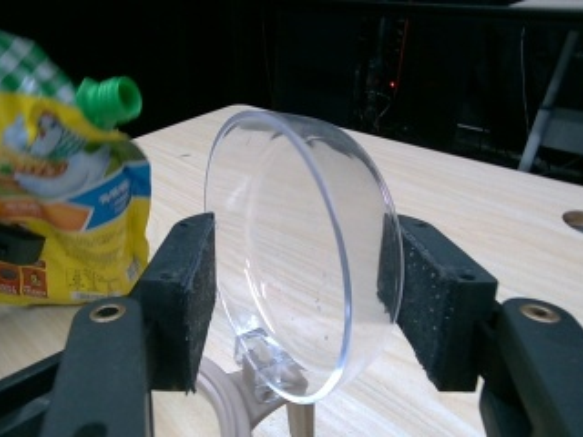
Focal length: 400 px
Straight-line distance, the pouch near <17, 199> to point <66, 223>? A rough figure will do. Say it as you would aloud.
twenty-nine millimetres
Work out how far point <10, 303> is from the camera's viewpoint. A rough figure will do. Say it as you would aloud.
two hundred sixty-five millimetres
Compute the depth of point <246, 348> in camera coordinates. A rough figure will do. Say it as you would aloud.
one hundred twenty-three millimetres
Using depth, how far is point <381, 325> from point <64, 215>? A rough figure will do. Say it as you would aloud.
one hundred eighty-two millimetres
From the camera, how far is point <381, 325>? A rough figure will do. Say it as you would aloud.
eighty-three millimetres
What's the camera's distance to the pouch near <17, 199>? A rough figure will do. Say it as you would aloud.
two hundred millimetres
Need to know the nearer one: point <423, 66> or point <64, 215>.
point <64, 215>
